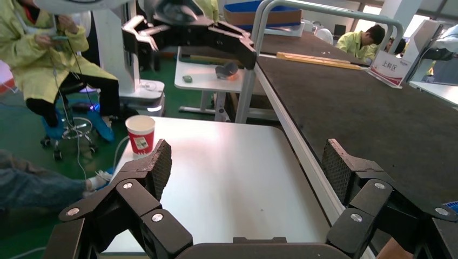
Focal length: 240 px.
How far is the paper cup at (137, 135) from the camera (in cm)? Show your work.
Actual size ≈ 7.4 cm
Edge pixels: (128, 135), (153, 135)
Apparent size = 153 - 128 = 25 px
Depth = focal length × actual size / apparent size = 240 × 7.4 / 25 = 71.0 cm
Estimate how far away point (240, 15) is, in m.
1.759
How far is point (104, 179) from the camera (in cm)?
153.4
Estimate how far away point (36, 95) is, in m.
1.397
